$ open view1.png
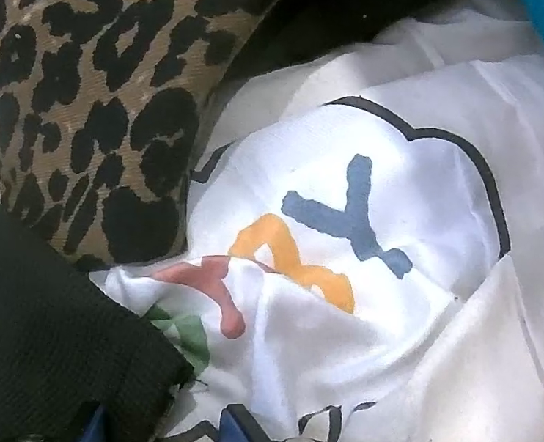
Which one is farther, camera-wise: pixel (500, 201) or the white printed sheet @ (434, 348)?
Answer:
Depth comparison of pixel (500, 201) and the white printed sheet @ (434, 348): the farther is pixel (500, 201).
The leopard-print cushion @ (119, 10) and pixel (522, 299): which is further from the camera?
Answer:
In this photo, of the leopard-print cushion @ (119, 10) and pixel (522, 299), the more distant one is the leopard-print cushion @ (119, 10).
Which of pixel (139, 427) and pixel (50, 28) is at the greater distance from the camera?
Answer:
Measured from the camera, the farther of pixel (139, 427) and pixel (50, 28) is pixel (50, 28).
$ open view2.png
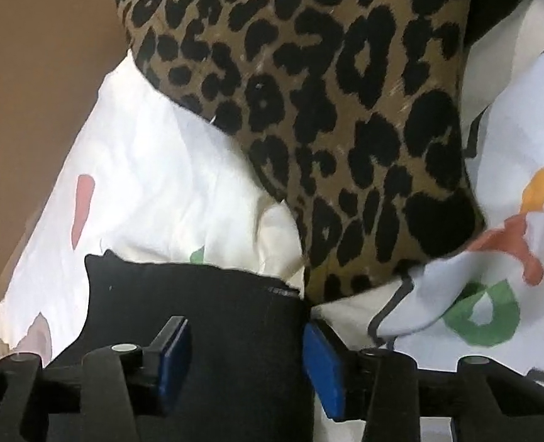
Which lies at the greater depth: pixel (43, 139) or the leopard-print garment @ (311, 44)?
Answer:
In this photo, of pixel (43, 139) and the leopard-print garment @ (311, 44), the more distant one is pixel (43, 139).
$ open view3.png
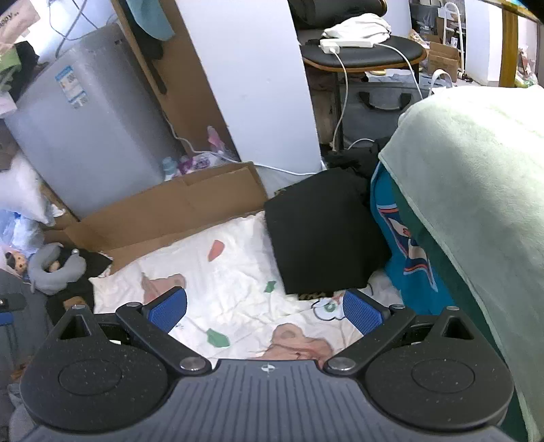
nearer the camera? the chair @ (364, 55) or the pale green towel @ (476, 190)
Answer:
Of the chair @ (364, 55) and the pale green towel @ (476, 190), the one in front from the camera's view is the pale green towel.
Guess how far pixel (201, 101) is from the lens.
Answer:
The range from the camera to pixel (201, 101) is 0.81 m.
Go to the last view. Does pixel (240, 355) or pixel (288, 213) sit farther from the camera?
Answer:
As for pixel (240, 355) and pixel (288, 213), the farther away is pixel (288, 213).
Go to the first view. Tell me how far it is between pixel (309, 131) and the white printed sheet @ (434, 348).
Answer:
A string stretched from pixel (309, 131) to the white printed sheet @ (434, 348) would measure 0.08 m.
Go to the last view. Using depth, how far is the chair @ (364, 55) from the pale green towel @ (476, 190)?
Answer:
The real-world distance between the chair @ (364, 55) and the pale green towel @ (476, 190) is approximately 0.64 m.
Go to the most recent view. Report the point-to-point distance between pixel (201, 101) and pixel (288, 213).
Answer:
Measured point to point, pixel (201, 101) and pixel (288, 213) are 0.54 m apart.
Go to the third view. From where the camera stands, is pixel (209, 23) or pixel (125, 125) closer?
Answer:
Pixel (209, 23) and pixel (125, 125) differ in depth, and the closer of them is pixel (209, 23).
